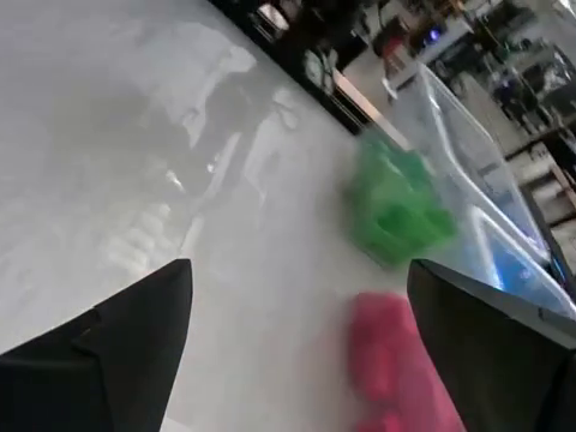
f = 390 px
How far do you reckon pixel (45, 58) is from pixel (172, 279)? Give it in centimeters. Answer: About 30.5 centimeters
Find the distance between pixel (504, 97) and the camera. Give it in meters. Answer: About 4.526 meters
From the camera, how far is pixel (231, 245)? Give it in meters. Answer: About 0.335 meters
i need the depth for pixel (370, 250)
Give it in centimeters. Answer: About 47.8 centimeters
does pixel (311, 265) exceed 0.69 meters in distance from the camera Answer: No
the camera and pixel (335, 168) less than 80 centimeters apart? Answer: Yes
